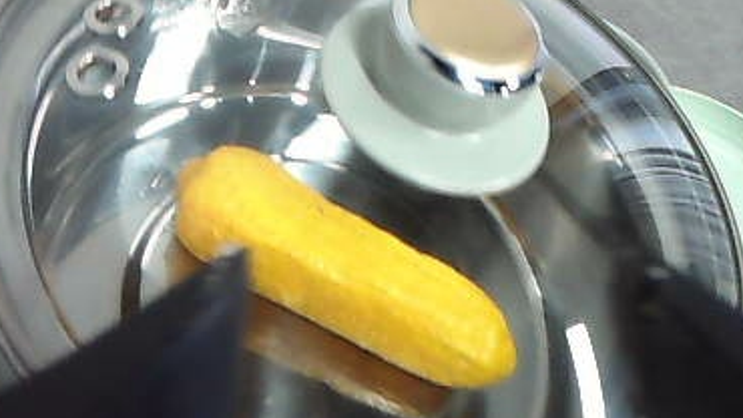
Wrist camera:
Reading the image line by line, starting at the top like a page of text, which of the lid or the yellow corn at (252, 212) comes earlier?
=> The lid.
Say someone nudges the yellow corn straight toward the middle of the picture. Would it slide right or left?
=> Right.
